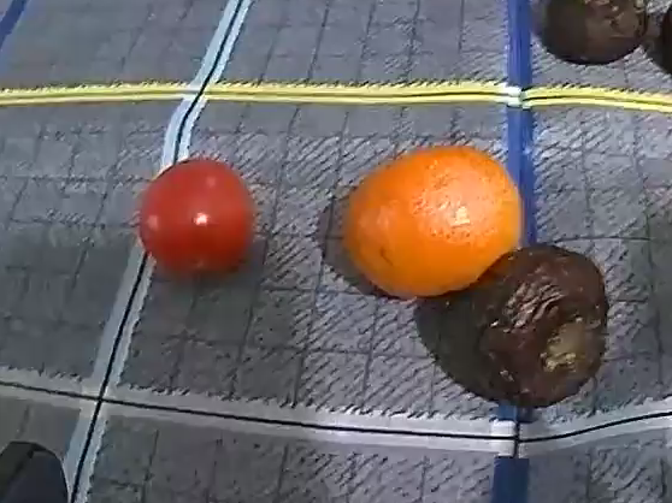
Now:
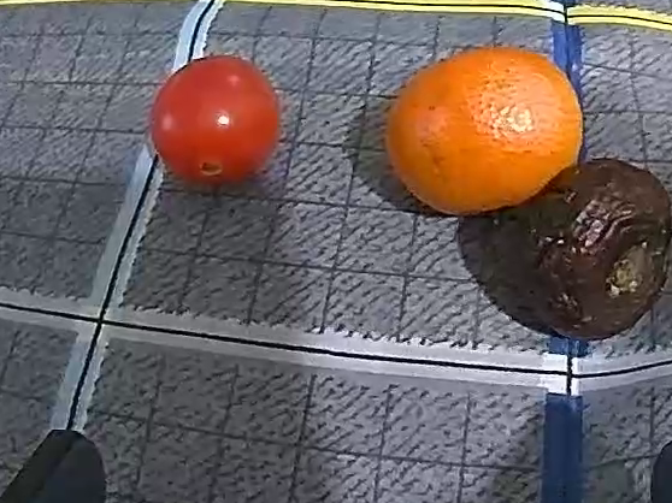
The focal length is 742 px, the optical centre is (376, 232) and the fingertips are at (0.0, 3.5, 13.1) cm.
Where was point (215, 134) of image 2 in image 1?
[195, 232]
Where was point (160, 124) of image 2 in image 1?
[147, 223]
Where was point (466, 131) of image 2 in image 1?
[409, 228]
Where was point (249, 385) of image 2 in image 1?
[232, 455]
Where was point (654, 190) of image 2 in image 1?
[584, 271]
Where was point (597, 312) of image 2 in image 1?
[536, 383]
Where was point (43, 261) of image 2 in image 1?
[50, 345]
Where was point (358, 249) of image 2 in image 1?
[327, 331]
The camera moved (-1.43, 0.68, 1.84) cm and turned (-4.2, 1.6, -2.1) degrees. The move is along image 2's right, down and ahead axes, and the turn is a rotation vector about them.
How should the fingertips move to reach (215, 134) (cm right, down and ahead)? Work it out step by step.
In image 1: (195, 232)
Lens distortion: small
Without the rotation = (195, 232) rotated by (4.2, -1.6, 2.1) degrees = (173, 170)
Disparity in x = 173 - 215 = -42 px
Pixels from centre = 173 - 376 = -203 px
Depth = (focal length * move right - pixels from centre * move ahead) / disparity = (742 * (-1.43) - (-203) * 1.84) / (-42) = (-1061.06 - (-373.52)) / (-42) = -687.54 / (-42) = 16.4 cm
Right of the camera = (x - centre x) * depth / focal length = (215 - 376) * 16.4 / 742 = -3.6 cm
Down from the camera = (y - centre y) * depth / focal length = (134 - 232) * 16.4 / 742 = -2.2 cm
Offset = (right, down, depth) - fingertips = (-3.6, -2.2, 16.4) - (0.0, 3.5, 13.1) = (-3.6, -5.7, 3.3) cm
Between the fingers? no
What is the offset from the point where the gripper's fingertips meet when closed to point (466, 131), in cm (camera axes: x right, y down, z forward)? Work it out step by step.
In image 1: (409, 228)
Lens distortion: small
Without the rotation = (409, 228) rotated by (4.2, -1.6, 2.1) degrees = (389, 174)
Disparity in x = 389 - 466 = -77 px
Pixels from centre = 389 - 376 = 13 px
Depth = (focal length * move right - pixels from centre * move ahead) / disparity = (742 * (-1.43) - 13 * 1.84) / (-77) = (-1061.06 - 23.92) / (-77) = -1084.98 / (-77) = 14.1 cm
Right of the camera = (x - centre x) * depth / focal length = (466 - 376) * 14.1 / 742 = 1.7 cm
Down from the camera = (y - centre y) * depth / focal length = (131 - 232) * 14.1 / 742 = -1.9 cm
Offset = (right, down, depth) - fingertips = (1.7, -1.9, 14.1) - (0.0, 3.5, 13.1) = (1.7, -5.4, 1.0) cm
Between the fingers? no
